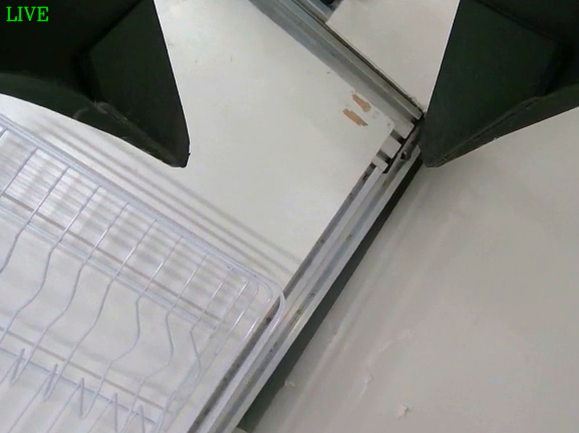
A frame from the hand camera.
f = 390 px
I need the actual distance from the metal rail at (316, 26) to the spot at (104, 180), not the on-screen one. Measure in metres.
Around 0.273 metres.
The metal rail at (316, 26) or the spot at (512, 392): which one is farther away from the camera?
The metal rail at (316, 26), it's more distant.
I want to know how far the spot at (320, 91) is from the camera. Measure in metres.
0.423 metres from the camera.
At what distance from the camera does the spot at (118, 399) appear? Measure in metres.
0.405 metres from the camera.
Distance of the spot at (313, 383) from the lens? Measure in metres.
The depth is 0.427 metres.
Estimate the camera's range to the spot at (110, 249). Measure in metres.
That's 0.391 metres.
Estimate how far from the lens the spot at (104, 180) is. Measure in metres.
It's roughly 0.383 metres from the lens.
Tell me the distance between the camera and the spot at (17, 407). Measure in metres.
Around 0.386 metres.
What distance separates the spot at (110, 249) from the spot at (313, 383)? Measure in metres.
roughly 0.253 metres
